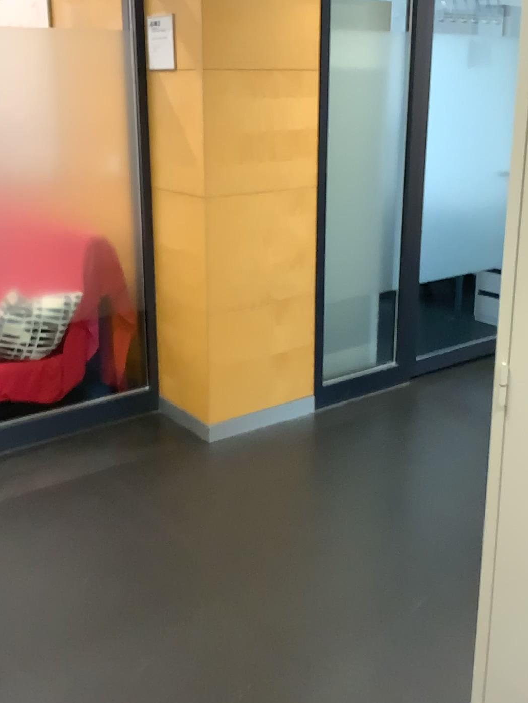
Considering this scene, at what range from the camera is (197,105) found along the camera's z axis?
319 cm

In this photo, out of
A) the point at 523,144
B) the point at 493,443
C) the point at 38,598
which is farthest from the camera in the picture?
the point at 38,598

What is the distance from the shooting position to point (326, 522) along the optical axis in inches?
115

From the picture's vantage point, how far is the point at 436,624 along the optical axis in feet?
7.83

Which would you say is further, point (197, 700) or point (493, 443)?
point (197, 700)

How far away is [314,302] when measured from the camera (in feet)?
12.3

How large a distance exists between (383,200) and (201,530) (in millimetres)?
1932

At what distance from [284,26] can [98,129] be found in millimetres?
903

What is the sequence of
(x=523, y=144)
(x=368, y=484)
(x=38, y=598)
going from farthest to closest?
1. (x=368, y=484)
2. (x=38, y=598)
3. (x=523, y=144)

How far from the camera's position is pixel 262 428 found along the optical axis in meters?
3.67

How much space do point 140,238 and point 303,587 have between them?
181cm

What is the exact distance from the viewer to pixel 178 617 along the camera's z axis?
2433mm

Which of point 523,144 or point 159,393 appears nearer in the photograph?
point 523,144

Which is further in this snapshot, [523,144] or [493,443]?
[493,443]

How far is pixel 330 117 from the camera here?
3.62 metres

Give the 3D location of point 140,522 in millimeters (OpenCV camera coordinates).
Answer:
(-438, 606, 2933)

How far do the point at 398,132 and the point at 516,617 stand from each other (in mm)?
2687

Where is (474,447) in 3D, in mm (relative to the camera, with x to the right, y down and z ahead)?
(902, 408, 3538)

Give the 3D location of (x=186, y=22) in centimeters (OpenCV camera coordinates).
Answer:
(-31, -131, 316)

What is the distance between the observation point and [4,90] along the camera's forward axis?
3141mm

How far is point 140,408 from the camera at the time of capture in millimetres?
3891

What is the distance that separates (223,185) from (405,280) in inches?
47.5

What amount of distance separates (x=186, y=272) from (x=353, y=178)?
1.02 m
